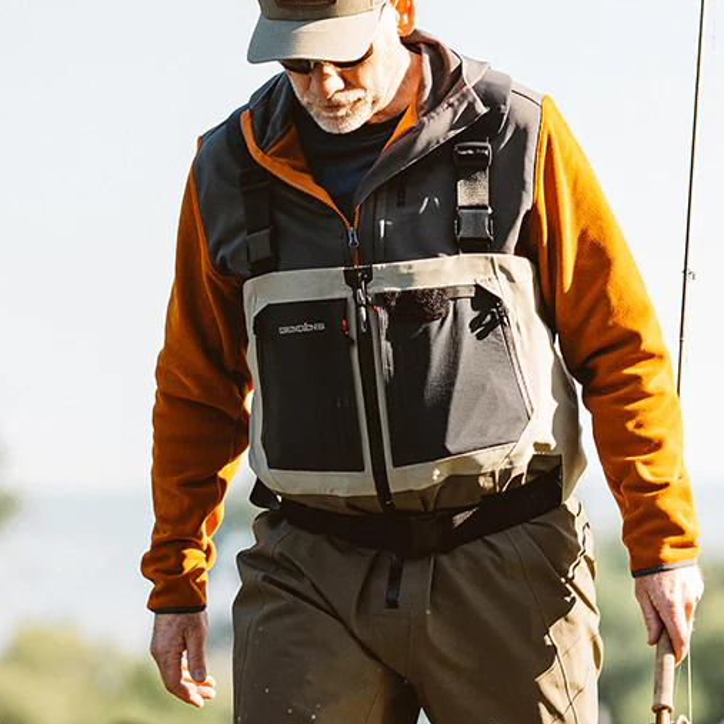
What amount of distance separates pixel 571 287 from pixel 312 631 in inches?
31.6

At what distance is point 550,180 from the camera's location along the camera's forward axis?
12.9ft

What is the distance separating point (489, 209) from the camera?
3.88 meters

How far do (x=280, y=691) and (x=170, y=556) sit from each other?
0.43m

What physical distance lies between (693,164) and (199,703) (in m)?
1.60

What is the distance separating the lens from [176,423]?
425 cm

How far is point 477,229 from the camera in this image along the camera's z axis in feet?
12.7

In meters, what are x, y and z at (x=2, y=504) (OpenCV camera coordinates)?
(-9.30, 3.69, 55.20)

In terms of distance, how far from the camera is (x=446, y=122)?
3.89 meters

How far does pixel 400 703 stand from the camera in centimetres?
406

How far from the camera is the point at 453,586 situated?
391cm

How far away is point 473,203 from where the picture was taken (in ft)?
12.7

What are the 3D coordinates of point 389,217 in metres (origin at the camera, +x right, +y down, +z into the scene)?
(0.05, -0.26, 3.88)

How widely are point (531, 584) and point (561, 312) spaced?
0.51 metres

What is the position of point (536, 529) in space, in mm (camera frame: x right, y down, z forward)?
(327, 313, 3978)

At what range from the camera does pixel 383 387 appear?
385 centimetres

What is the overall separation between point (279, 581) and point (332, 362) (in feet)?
1.49

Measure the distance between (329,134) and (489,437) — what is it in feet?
2.14
